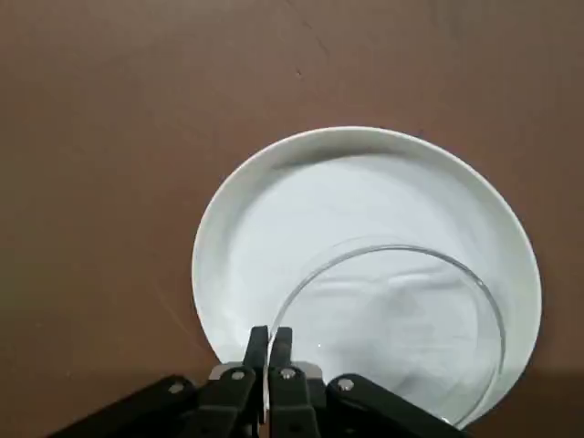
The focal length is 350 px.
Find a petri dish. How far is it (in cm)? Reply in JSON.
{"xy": [400, 315], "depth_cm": 19.5}
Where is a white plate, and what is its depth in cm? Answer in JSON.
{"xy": [329, 186], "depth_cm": 19.1}
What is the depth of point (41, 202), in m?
0.254
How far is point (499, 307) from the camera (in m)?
0.180
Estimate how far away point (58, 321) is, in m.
0.278
